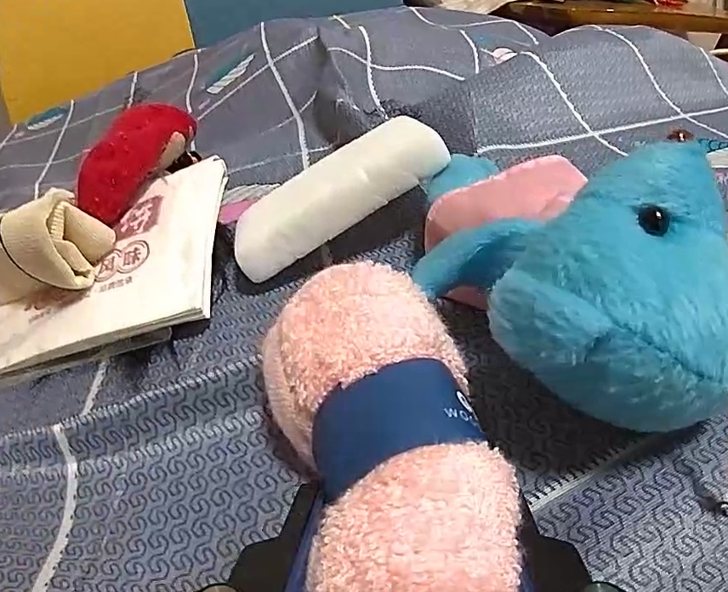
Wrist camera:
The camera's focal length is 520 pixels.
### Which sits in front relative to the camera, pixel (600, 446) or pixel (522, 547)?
Pixel (522, 547)

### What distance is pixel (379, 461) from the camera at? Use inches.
3.7 inches

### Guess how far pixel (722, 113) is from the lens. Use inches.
12.9 inches

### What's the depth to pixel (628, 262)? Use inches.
3.8 inches

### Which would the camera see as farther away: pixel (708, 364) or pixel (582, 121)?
Pixel (582, 121)

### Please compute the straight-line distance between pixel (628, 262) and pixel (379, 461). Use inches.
2.5 inches

